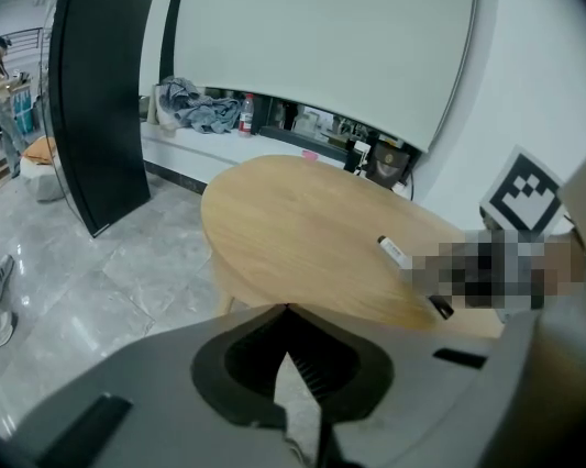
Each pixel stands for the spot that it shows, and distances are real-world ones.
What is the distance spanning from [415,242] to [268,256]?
11.65 inches

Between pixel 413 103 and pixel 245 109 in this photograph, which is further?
pixel 245 109

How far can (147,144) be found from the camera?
829mm

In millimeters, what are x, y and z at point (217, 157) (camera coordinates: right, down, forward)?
(-395, -397, 763)

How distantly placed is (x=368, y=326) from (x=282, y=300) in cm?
9.1

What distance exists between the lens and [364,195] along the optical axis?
402mm

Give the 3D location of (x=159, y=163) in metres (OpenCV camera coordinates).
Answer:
(-0.927, -0.482, 0.898)

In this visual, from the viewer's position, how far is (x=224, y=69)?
2.148 ft

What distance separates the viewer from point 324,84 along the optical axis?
581mm

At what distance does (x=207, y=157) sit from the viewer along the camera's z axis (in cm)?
77.7

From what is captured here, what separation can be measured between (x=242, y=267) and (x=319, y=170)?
372 millimetres

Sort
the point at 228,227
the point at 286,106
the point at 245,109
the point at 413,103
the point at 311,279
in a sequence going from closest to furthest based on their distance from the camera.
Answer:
the point at 311,279 → the point at 228,227 → the point at 413,103 → the point at 245,109 → the point at 286,106

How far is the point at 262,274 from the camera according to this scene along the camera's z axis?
164mm

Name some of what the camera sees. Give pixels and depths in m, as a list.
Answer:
- marker (394, 252): 0.223 m

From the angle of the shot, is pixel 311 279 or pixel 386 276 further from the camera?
pixel 386 276

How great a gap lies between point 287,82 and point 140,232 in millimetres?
1026

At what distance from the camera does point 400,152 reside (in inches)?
26.04

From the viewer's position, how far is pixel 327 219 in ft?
0.879
